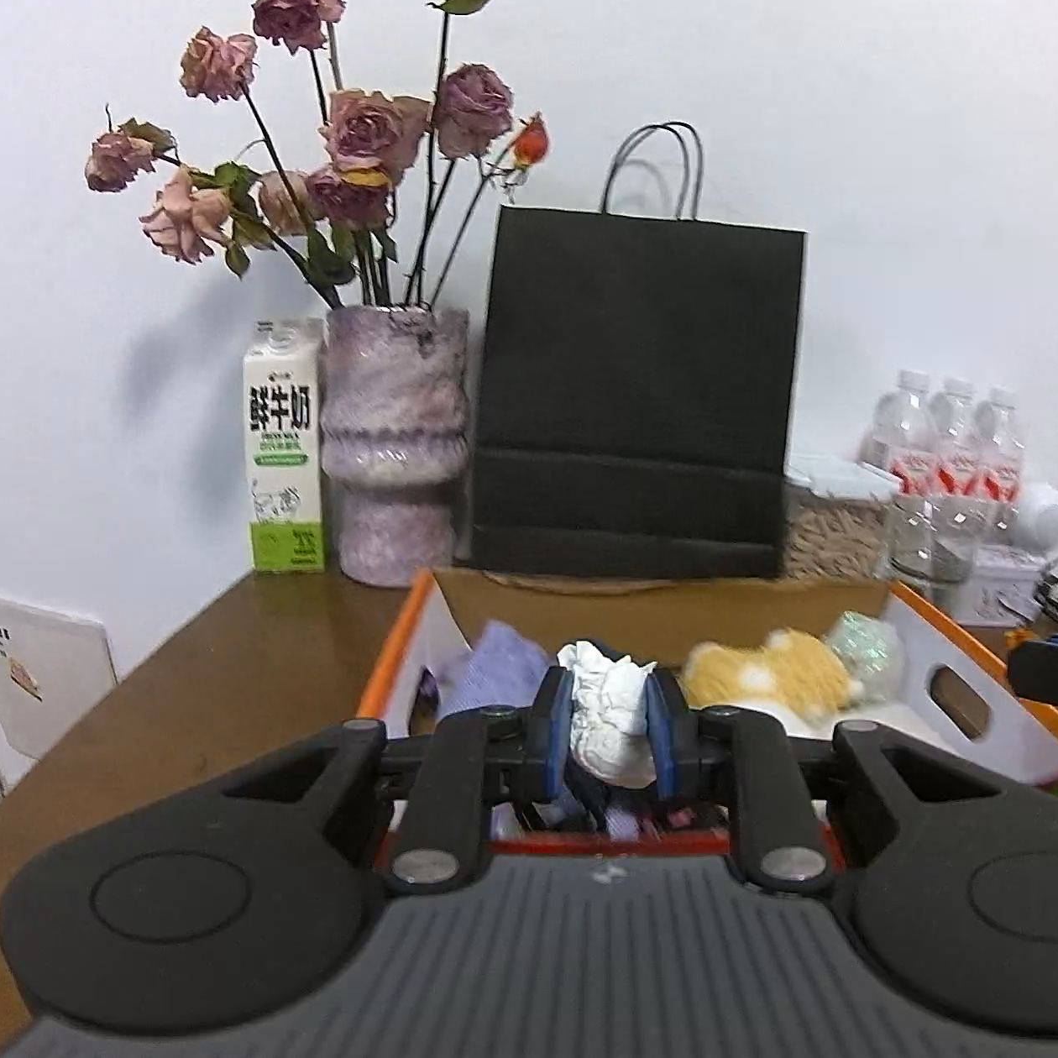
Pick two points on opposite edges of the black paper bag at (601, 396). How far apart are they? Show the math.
True size ≈ 25.5 cm
Edge pixels: (478, 388), (791, 410)
Apparent size = √((791 - 478)² + (410 - 388)²) = 314 px
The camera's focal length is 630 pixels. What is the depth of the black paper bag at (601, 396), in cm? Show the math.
Depth = focal length × true size / apparent size = 630 × 25.5 / 314 = 51.2 cm
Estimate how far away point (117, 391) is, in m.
0.580
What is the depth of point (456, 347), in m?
0.499
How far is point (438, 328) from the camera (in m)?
0.479
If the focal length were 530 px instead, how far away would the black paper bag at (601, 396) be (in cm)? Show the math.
Depth = focal length × true size / apparent size = 530 × 25.5 / 314 = 43.0 cm
